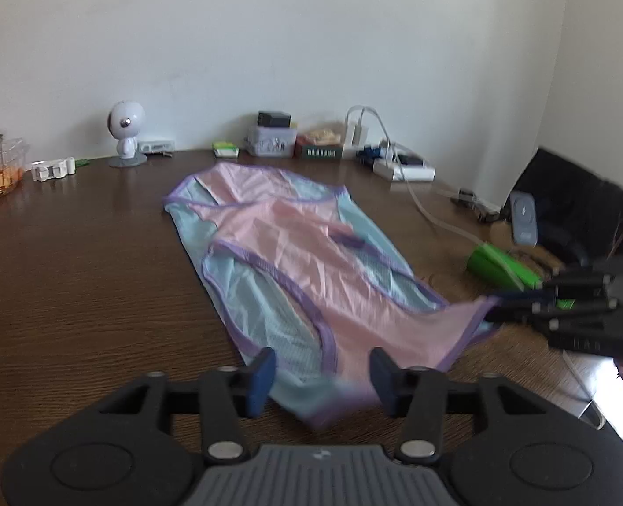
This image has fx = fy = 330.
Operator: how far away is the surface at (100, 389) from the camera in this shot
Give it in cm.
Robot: Estimated at 16.2 centimeters.
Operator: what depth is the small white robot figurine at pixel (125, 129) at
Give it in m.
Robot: The small white robot figurine at pixel (125, 129) sits about 0.560 meters away.
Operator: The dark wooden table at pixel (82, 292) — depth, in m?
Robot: Roughly 0.231 meters from the viewpoint.
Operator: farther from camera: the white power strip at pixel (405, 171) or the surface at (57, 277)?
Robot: My answer is the white power strip at pixel (405, 171).
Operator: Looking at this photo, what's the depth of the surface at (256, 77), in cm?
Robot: Roughly 70.0 centimeters.
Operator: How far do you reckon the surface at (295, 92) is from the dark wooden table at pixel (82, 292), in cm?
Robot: It comes to 69.7 centimeters.
